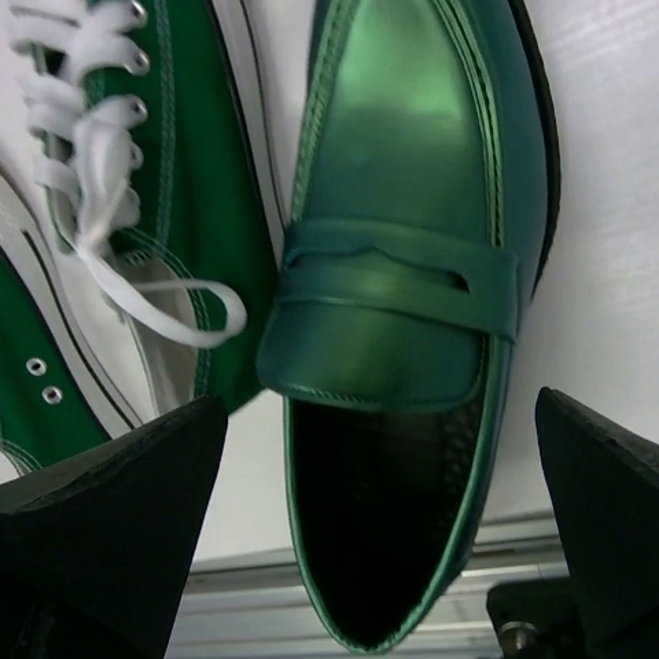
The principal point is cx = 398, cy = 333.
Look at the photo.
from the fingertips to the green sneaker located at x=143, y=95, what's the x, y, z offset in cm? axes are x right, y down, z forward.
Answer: (-9.4, -11.2, 5.9)
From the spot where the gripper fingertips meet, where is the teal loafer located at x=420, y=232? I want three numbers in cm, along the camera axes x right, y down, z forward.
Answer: (1.3, -5.3, 3.5)
